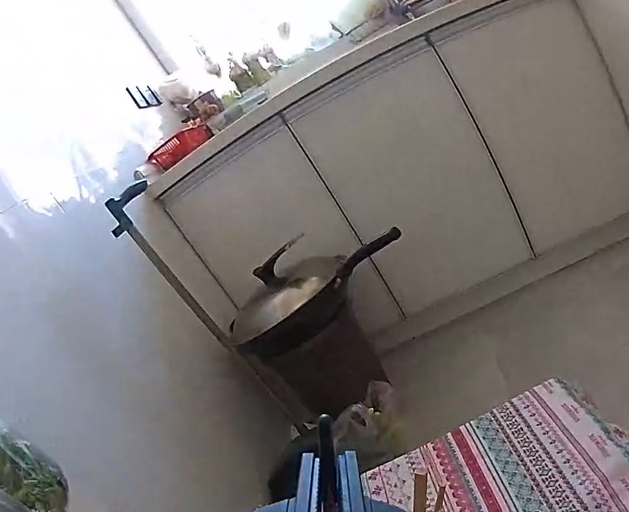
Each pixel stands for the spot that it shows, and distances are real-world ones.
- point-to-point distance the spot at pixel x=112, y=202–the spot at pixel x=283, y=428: 74 centimetres
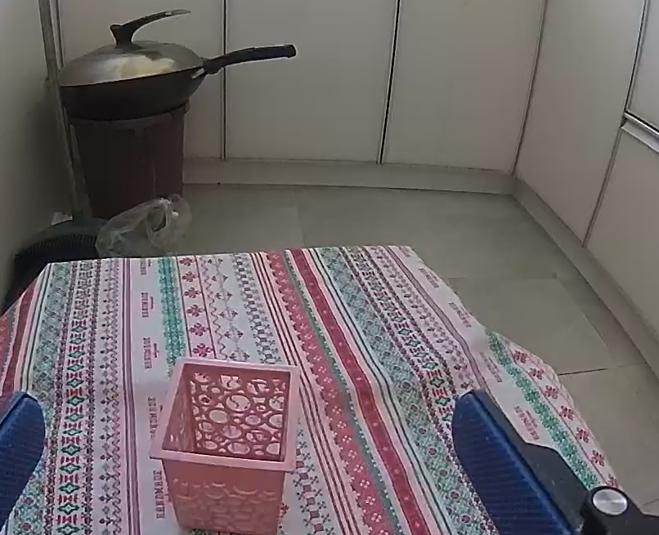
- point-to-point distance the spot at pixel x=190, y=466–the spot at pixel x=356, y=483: 15 centimetres
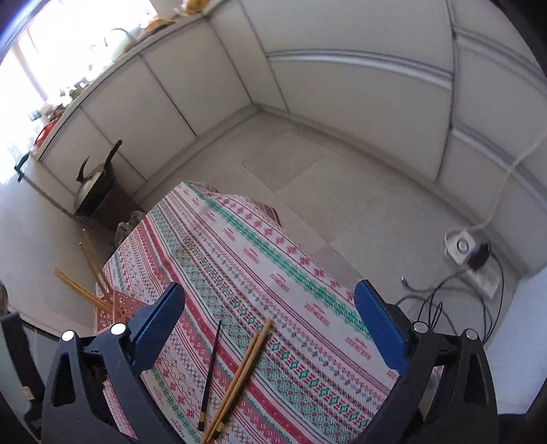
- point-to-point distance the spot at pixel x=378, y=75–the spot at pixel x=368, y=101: 11 centimetres
